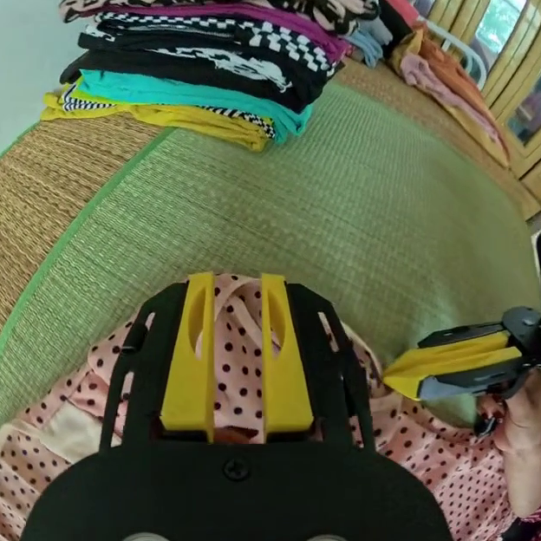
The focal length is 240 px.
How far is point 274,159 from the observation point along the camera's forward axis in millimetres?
322

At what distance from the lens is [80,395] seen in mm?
149

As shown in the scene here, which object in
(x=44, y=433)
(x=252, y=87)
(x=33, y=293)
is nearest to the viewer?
(x=44, y=433)

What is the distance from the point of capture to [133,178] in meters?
0.266

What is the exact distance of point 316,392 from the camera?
6.9 cm

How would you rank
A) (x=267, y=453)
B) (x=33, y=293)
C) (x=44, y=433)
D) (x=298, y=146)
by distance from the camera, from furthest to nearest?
(x=298, y=146)
(x=33, y=293)
(x=44, y=433)
(x=267, y=453)

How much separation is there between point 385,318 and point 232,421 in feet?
0.648

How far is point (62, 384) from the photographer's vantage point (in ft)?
0.491

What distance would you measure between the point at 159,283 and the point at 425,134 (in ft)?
2.111

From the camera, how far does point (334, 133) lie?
378 millimetres

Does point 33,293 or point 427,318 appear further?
point 427,318

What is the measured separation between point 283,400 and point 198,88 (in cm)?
35.0

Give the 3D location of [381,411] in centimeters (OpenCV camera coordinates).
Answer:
(11.0, 13.2, 19.8)

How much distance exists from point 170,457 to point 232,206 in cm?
26.3

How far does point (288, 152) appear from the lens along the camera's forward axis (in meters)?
0.333

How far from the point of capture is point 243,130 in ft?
0.965

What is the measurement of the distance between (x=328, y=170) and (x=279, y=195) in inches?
3.80

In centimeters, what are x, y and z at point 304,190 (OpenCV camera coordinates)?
(4.6, -10.4, 30.9)

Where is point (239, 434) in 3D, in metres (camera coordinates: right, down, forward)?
(-0.023, 0.140, 0.178)

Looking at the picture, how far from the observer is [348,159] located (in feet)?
1.165

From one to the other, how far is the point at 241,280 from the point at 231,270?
0.034 meters

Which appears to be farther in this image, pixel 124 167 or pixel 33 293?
pixel 124 167

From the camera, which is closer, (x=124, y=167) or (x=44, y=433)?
(x=44, y=433)
